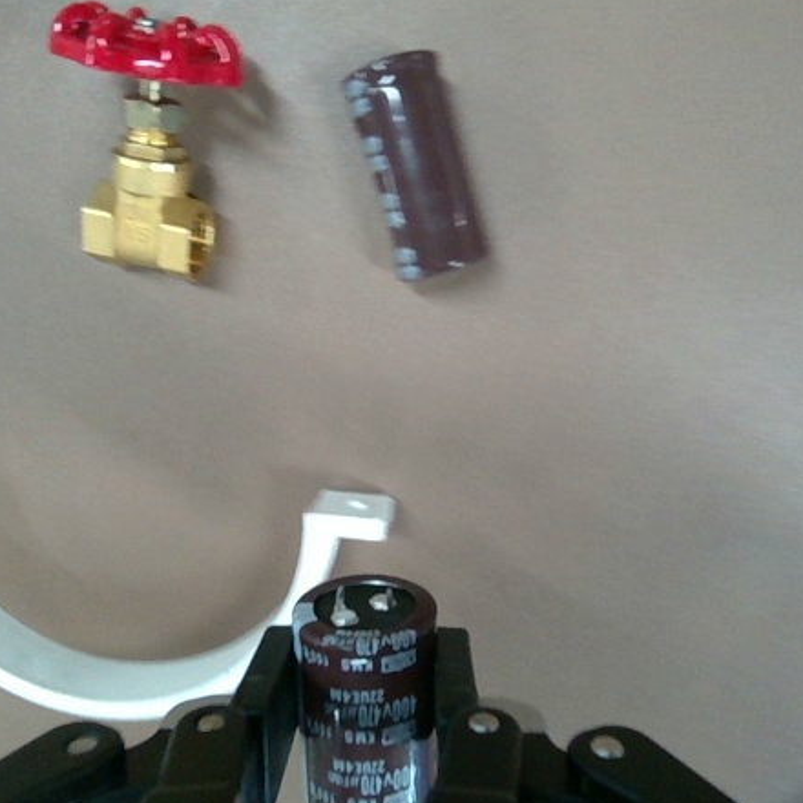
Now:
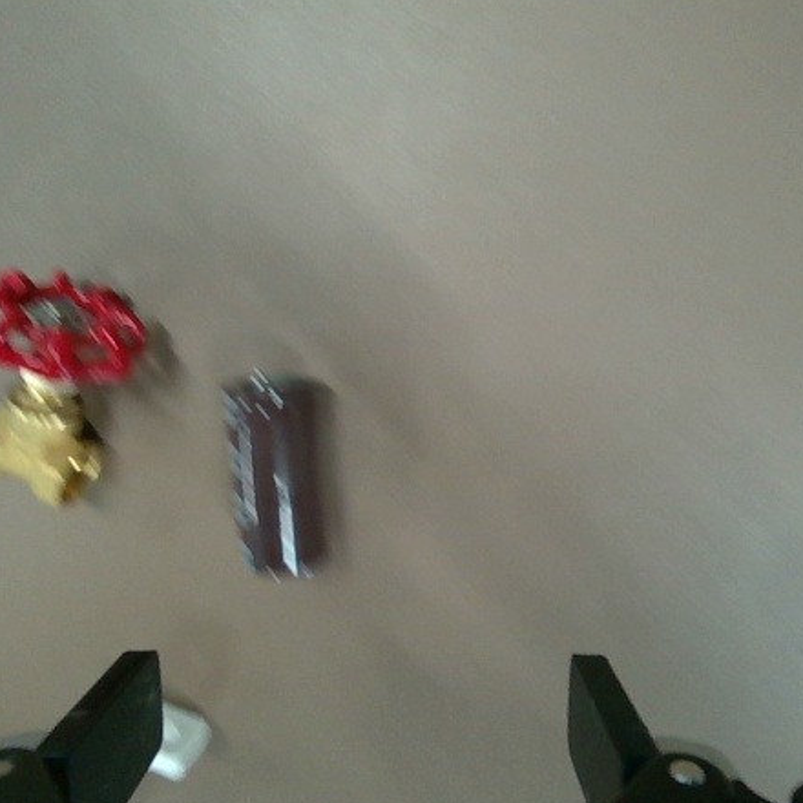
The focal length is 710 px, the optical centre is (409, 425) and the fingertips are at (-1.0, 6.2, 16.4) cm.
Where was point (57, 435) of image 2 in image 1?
[172, 185]
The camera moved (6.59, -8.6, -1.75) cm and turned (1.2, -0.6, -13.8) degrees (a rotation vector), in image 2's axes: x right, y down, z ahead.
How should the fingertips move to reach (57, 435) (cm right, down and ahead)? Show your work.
Match in image 1: (172, 185)
Lens distortion: small
Without the rotation = (172, 185) rotated by (-1.2, 0.6, 13.8) degrees = (243, 154)
Shift in y = 154 - 435 = -281 px
Pixels from centre = 154 - 425 = -271 px
Depth = (focal length * move down - pixels from centre * move ahead) / shift = (710 * (-8.6) - (-271) * (-1.75)) / (-281) = (-6106 - 474.25) / (-281) = -6580.25 / (-281) = 23.4 cm
Right of the camera = (x - centre x) * depth / focal length = (57 - 409) * 23.4 / 710 = -11.6 cm
Down from the camera = (y - centre y) * depth / focal length = (435 - 425) * 23.4 / 710 = 0.3 cm
From the fingertips = (right, down, depth) - fingertips = (-11.6, 0.3, 23.4) - (-1.0, 6.2, 16.4) = (-10.6, -5.9, 7.0) cm
Between the fingers? no
